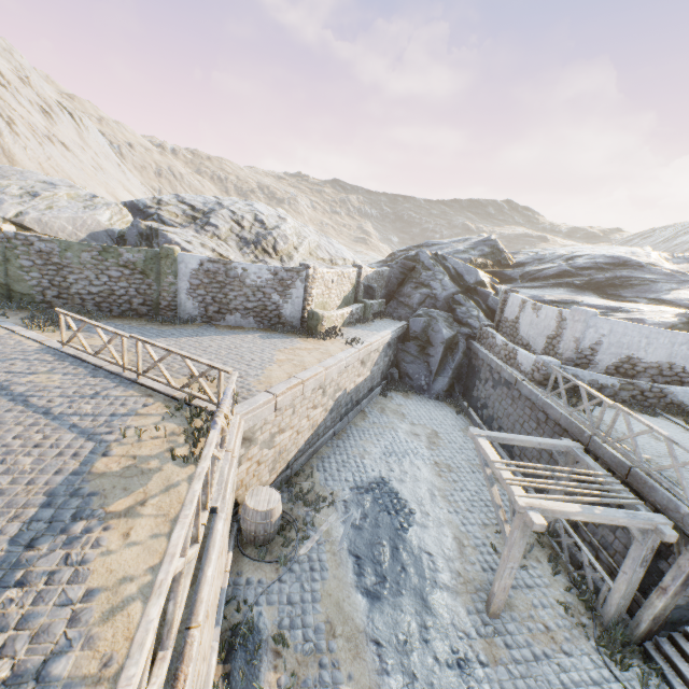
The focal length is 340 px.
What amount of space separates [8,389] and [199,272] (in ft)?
27.3

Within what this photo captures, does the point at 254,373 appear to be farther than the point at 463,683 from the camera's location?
Yes

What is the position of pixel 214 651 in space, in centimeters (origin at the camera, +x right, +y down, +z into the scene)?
(-233, 553, 620)

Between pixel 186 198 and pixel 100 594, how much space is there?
26290 millimetres

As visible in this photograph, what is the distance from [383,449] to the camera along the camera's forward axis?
45.4 ft

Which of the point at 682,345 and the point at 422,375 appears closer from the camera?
the point at 682,345

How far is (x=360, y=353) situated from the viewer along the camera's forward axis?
14.9 meters

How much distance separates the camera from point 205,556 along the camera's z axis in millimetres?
4754

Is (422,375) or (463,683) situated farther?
(422,375)

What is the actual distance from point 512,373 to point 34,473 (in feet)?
50.7

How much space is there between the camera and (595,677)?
696 centimetres

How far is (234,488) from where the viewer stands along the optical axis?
848cm

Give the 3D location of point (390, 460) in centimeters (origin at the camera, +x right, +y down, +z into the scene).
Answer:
(175, 443, 1320)

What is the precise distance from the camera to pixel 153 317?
15367 millimetres

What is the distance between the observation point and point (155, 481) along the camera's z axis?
5961 millimetres

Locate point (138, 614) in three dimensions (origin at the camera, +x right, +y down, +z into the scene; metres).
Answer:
(-2.36, 3.09, 3.95)

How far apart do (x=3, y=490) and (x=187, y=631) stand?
13.0ft

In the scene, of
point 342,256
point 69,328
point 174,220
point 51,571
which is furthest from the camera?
point 342,256

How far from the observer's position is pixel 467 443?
15250 millimetres

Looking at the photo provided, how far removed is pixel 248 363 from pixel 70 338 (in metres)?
5.29

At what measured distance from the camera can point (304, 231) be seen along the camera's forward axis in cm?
2873

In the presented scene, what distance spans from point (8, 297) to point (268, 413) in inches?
522

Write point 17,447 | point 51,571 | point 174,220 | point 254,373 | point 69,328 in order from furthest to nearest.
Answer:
point 174,220 → point 69,328 → point 254,373 → point 17,447 → point 51,571
